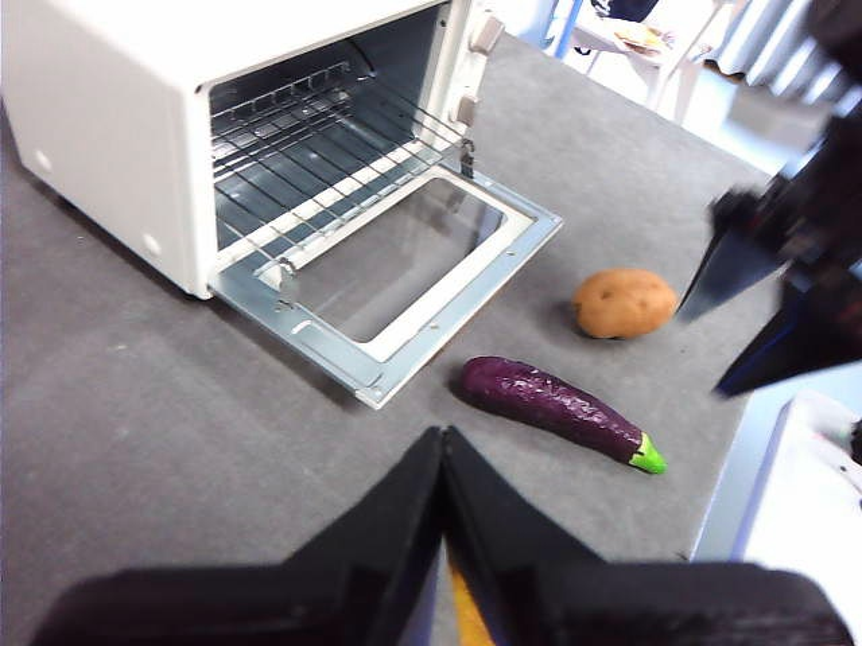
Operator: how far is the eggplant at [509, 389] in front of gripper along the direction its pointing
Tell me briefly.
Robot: About 309mm along the axis.
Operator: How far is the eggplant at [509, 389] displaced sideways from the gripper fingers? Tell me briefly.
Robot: Just about 51mm right.
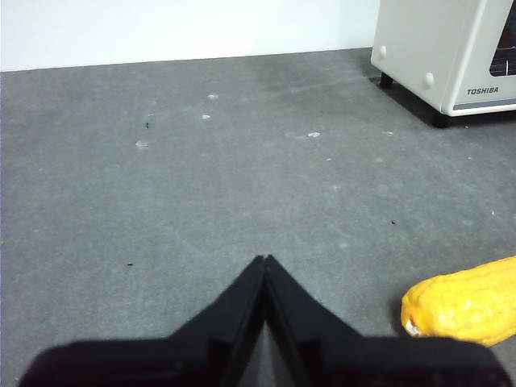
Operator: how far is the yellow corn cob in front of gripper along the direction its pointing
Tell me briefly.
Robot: About 60mm along the axis.
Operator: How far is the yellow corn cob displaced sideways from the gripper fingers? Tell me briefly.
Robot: Just about 110mm right.
